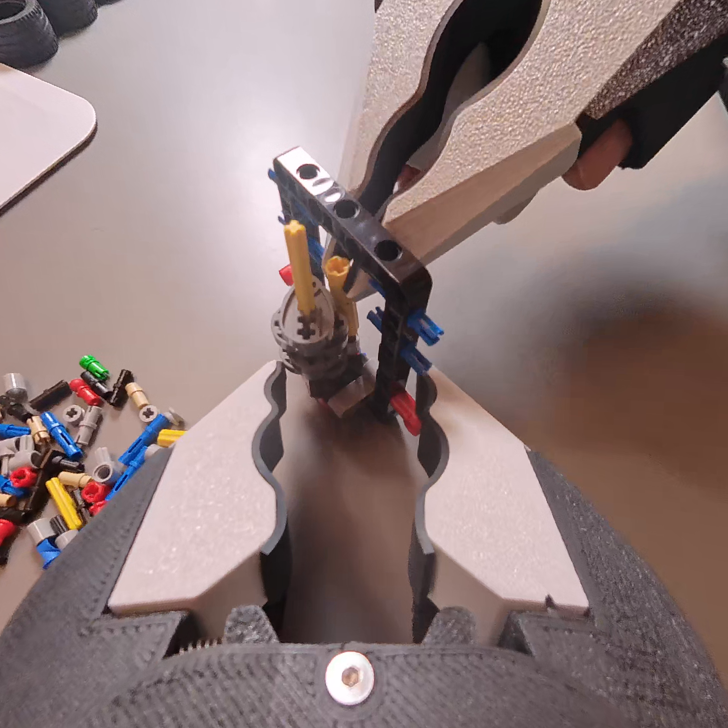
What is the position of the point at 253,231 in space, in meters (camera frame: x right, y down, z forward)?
(-0.059, -0.068, 0.217)

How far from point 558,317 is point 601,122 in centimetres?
11.6

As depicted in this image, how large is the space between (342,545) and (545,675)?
10.5 cm

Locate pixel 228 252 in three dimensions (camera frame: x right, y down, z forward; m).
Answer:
(-0.070, -0.055, 0.209)

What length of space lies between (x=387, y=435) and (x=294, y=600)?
0.233ft

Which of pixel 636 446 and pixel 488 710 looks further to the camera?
pixel 636 446

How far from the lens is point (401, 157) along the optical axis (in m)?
0.117

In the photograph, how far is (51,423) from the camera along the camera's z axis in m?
0.157

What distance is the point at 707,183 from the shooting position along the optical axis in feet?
0.790

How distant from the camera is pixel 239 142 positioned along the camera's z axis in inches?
9.82

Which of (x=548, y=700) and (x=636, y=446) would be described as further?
(x=636, y=446)

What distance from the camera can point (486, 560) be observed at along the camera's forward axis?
0.218 ft

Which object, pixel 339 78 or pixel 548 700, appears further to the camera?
pixel 339 78

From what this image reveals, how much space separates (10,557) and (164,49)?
322 mm

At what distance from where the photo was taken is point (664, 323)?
0.195 metres

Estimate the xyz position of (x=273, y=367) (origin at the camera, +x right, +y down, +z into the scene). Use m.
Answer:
(-0.028, 0.002, 0.125)

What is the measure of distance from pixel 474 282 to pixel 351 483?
0.116 m

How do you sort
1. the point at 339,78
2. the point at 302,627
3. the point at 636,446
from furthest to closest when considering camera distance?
the point at 339,78, the point at 636,446, the point at 302,627

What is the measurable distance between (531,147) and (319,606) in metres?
0.148

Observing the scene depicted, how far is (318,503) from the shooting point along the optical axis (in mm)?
151

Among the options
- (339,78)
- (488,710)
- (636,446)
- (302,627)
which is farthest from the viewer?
(339,78)

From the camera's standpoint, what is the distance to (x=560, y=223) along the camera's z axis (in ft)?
0.738

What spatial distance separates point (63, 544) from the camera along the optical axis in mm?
135
